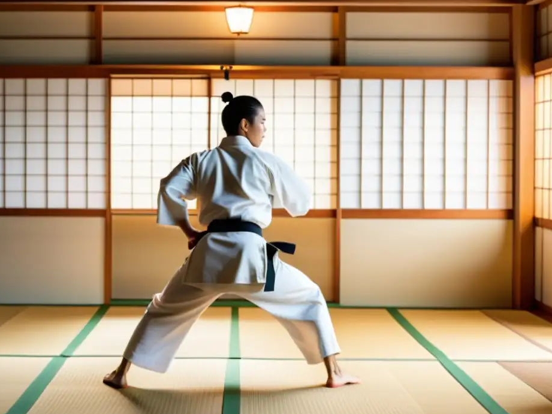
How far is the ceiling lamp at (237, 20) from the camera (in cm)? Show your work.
Endpoints: (225, 13), (253, 13)
Physical size ≈ 20.6 cm
Apparent size = 253 − 225 = 28 px
Focal length ≈ 790 px
Distance = focal length × physical size / apparent size = 790 × 20.6 / 28 = 581.2 cm
